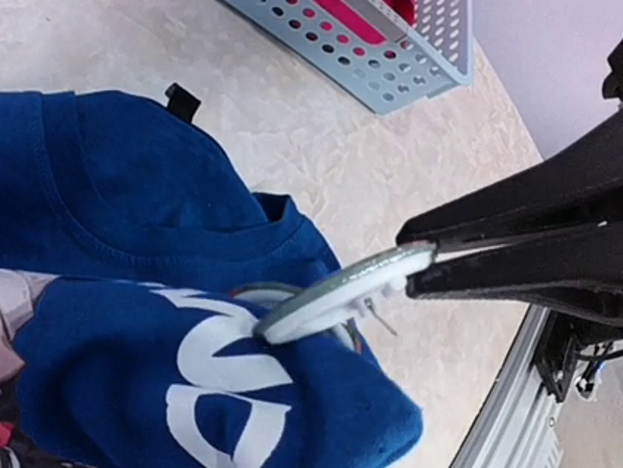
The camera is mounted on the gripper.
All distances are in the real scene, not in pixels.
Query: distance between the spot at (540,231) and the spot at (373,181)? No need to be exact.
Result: 28 cm.
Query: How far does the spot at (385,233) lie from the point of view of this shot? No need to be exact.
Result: 36 cm.
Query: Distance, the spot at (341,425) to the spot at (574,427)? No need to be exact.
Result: 53 cm.
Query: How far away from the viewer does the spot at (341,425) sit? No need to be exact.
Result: 8 cm.
